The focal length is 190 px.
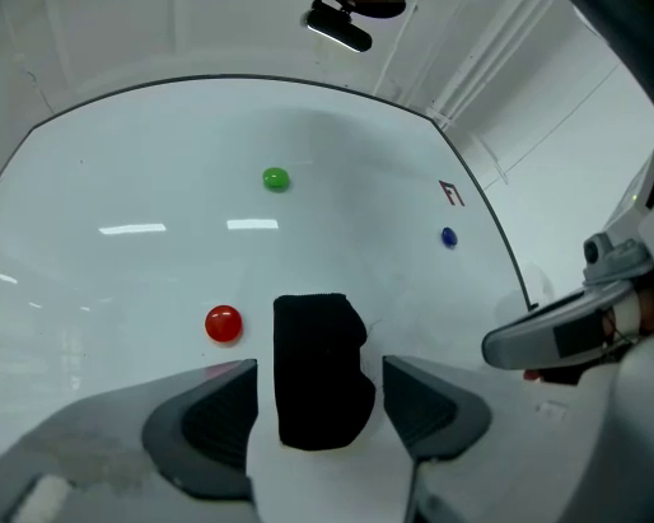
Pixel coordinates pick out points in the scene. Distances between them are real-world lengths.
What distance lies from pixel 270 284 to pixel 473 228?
0.357m

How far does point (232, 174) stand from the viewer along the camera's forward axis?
197mm

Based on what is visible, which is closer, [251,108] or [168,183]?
[168,183]

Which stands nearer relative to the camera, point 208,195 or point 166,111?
point 208,195

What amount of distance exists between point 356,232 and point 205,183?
0.182 m

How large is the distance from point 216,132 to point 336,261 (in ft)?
0.801

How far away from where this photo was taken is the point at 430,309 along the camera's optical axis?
21.0 centimetres

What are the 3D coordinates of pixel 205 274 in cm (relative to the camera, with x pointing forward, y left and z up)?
(15.4, 10.9, -1.2)

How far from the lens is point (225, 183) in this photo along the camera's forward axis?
0.191m

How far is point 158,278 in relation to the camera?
0.456 feet

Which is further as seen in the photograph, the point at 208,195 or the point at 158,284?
the point at 208,195

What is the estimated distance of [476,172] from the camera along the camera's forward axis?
5.545 feet

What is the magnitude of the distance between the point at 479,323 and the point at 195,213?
383 mm

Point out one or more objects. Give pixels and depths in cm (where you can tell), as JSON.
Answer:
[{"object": "red magnet", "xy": [222, 323], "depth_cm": 13.8}, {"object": "whiteboard", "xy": [135, 264]}]

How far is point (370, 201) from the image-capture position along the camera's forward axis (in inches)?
9.49

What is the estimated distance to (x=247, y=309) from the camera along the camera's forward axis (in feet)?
0.509

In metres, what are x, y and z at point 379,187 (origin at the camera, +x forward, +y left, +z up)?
(0.257, -0.075, 0.104)

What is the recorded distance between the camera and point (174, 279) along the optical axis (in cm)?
14.4
